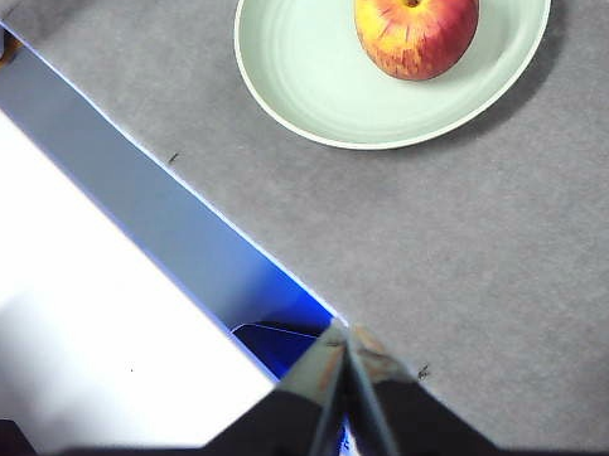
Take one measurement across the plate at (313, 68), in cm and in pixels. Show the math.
Physical size ≈ 19.4 cm
Opposite edges: (235, 39), (541, 39)
Size in the image = 541 - 235 = 306 px
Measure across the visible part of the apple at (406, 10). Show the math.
Physical size ≈ 6.8 cm
Opposite edges: (354, 10), (478, 10)
Size in the image = 478 - 354 = 124 px
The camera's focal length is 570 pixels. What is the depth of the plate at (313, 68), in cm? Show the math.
Depth = focal length * physical size / size in the image = 570 * 19.4 / 306 = 36.1 cm
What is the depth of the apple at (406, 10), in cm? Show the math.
Depth = focal length * physical size / size in the image = 570 * 6.8 / 124 = 31.3 cm
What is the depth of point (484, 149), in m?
0.341
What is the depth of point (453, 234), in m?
0.329
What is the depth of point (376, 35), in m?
0.315
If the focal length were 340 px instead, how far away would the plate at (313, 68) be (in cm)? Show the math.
Depth = focal length * physical size / size in the image = 340 * 19.4 / 306 = 21.6 cm
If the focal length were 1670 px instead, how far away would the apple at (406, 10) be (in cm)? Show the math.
Depth = focal length * physical size / size in the image = 1670 * 6.8 / 124 = 91.6 cm
